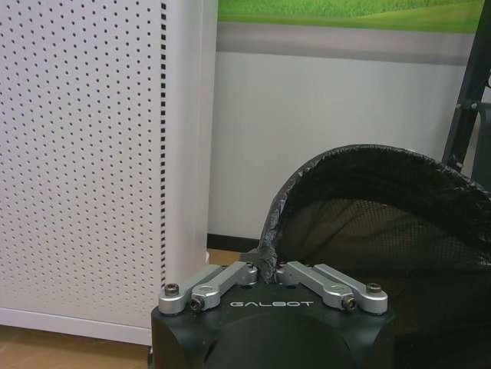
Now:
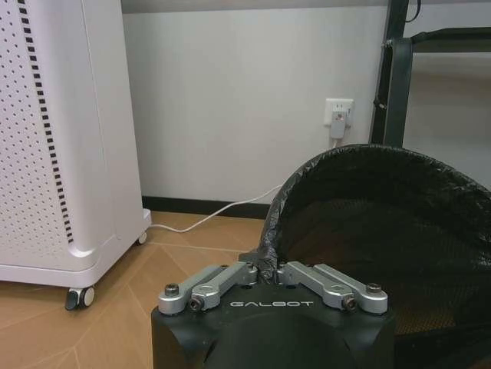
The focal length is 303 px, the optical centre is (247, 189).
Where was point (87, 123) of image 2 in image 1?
[192, 174]
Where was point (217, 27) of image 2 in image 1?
[287, 71]
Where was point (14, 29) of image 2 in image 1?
[154, 85]
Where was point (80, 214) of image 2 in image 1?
[179, 269]
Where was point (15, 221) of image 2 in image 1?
[107, 274]
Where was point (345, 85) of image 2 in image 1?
[409, 136]
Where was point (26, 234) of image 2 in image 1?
[116, 289]
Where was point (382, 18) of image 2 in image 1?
[451, 77]
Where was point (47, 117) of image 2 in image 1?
[164, 170]
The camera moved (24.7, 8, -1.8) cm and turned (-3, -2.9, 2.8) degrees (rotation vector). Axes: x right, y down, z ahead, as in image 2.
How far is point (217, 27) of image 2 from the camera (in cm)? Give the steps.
In image 1: (287, 71)
Lens distortion: small
With the camera's turn undone = (287, 71) rotated by (3, 2.9, -2.8) degrees = (297, 49)
Shift in x = 297 - 217 = 80 px
Pixels from centre = 297 - 247 = 50 px
Depth = (focal length × move right - pixels from centre × move ahead) / shift = (303 × 24.7 - 50 × (-1.8)) / 80 = (7484.1 - (-90)) / 80 = 7574.1 / 80 = 94.7 cm
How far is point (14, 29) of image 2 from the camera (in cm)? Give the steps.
In image 1: (154, 85)
Lens distortion: small
With the camera's turn undone = (154, 85) rotated by (3, 2.9, -2.8) degrees = (164, 73)
Shift in x = 164 - 14 = 150 px
Pixels from centre = 164 - 247 = -83 px
Depth = (focal length × move right - pixels from centre × move ahead) / shift = (303 × 24.7 - (-83) × (-1.8)) / 150 = (7484.1 - 149.4) / 150 = 7334.7 / 150 = 48.9 cm
